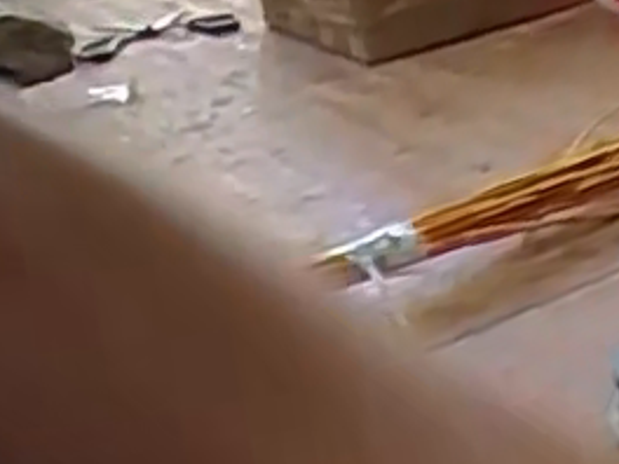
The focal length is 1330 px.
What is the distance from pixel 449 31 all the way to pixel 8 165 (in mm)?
1397

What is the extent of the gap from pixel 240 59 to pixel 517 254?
2.657 ft

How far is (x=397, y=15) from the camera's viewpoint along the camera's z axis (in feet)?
5.114

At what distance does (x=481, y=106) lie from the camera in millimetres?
1369

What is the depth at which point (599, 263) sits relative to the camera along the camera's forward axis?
3.007 feet

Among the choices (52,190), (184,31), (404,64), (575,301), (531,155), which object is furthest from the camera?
(184,31)

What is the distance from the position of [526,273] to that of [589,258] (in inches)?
1.80

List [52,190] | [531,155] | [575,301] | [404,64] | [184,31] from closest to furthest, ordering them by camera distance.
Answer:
[52,190], [575,301], [531,155], [404,64], [184,31]

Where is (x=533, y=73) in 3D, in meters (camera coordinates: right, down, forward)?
(0.241, -0.171, 1.414)

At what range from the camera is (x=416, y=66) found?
1.500 metres

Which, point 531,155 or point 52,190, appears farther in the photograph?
point 531,155

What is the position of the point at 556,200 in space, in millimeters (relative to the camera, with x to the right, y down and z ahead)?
(181, -23, 965)

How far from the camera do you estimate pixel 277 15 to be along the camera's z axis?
1719mm

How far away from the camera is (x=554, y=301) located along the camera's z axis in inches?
34.58

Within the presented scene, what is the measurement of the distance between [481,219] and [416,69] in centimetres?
57.6

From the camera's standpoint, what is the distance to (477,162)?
3.741ft

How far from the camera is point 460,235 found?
3.110 feet

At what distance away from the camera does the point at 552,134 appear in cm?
115.1

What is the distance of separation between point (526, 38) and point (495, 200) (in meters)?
0.610

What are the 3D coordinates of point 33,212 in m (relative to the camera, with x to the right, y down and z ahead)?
(-0.048, -0.004, 0.241)

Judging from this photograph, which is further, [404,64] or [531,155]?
[404,64]
